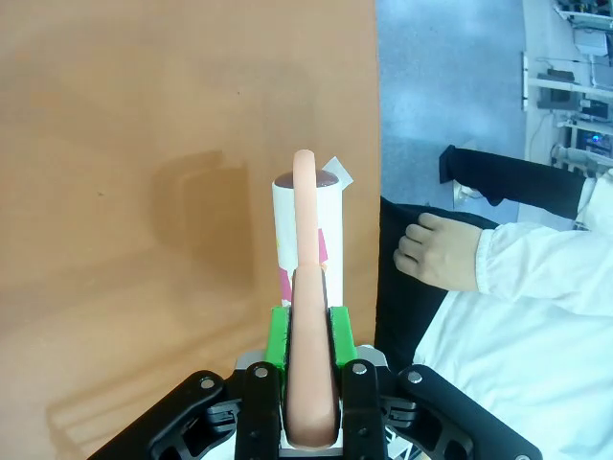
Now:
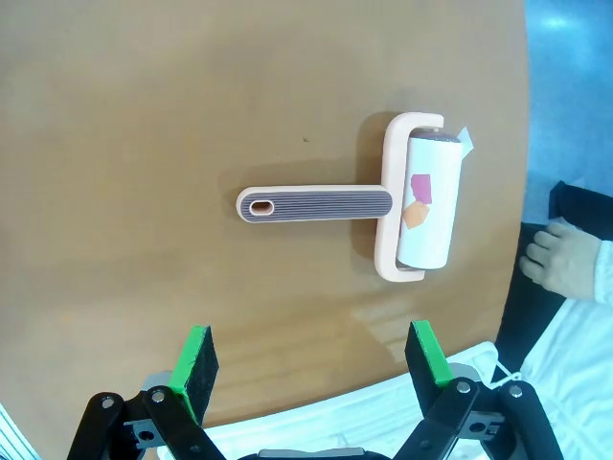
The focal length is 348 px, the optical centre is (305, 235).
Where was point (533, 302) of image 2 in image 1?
[414, 295]
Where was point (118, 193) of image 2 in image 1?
out of view
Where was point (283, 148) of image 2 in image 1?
[75, 207]
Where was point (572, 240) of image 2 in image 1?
[447, 232]
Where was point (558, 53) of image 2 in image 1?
[443, 20]
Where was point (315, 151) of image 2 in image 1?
[111, 203]
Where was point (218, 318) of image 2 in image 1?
[64, 384]
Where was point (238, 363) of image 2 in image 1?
[98, 419]
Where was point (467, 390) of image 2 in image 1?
on the gripper
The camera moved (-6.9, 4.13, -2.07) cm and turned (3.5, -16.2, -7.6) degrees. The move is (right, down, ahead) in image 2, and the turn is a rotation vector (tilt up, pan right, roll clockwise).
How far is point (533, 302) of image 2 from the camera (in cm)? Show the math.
Same point in image 1: (414, 295)
Lens distortion: too large to triangulate
Depth ≈ 43.8 cm
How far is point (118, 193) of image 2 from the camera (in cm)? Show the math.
Same point in image 1: out of view, so can't triangulate
Depth ≈ 21.4 cm
